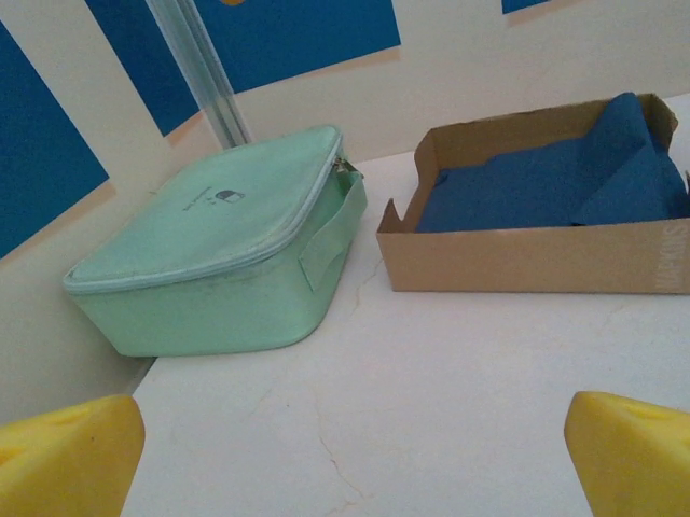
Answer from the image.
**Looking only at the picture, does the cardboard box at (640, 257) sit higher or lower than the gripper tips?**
Higher.

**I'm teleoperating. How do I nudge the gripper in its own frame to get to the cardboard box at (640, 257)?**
178mm to the right, 39mm down, 163mm forward.

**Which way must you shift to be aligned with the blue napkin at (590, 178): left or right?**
Right.

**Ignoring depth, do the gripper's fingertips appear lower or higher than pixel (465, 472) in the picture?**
Higher.

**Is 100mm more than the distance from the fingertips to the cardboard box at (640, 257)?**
No.

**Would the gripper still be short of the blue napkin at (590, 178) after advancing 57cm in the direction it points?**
No.

